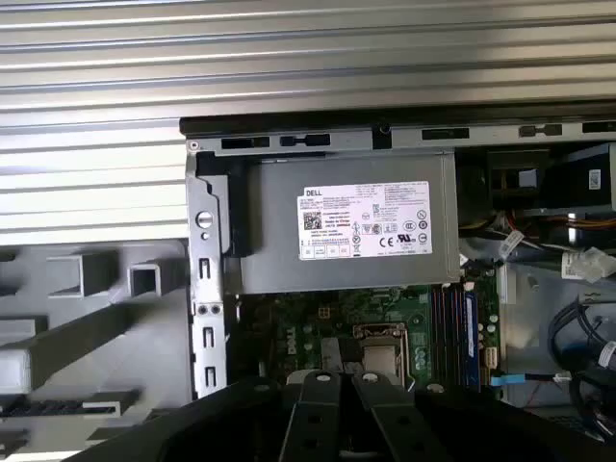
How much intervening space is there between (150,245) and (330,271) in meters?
0.226

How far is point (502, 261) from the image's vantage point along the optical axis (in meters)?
0.371

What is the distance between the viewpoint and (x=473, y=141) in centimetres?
21.3

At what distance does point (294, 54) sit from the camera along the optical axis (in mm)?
371

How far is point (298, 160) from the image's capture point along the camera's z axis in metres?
0.222

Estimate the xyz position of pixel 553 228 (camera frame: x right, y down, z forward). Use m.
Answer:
(0.236, -0.006, 0.363)

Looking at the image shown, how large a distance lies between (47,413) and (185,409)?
0.362 m

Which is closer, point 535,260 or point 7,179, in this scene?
point 535,260

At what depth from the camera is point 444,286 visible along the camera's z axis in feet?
1.159

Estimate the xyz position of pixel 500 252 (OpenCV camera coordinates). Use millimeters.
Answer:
(189, 17, 374)

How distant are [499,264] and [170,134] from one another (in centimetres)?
34.7

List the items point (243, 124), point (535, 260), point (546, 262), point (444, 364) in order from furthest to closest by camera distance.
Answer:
point (444, 364)
point (535, 260)
point (546, 262)
point (243, 124)

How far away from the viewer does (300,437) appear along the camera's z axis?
3.23 inches

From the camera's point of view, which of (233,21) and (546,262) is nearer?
(546,262)

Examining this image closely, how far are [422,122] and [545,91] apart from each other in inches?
9.61

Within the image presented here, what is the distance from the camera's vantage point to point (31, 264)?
373mm

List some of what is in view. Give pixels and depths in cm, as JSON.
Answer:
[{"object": "processor", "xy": [384, 359], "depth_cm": 36.4}, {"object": "ram", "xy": [471, 337], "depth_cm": 34.4}]

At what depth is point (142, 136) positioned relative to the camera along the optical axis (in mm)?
376
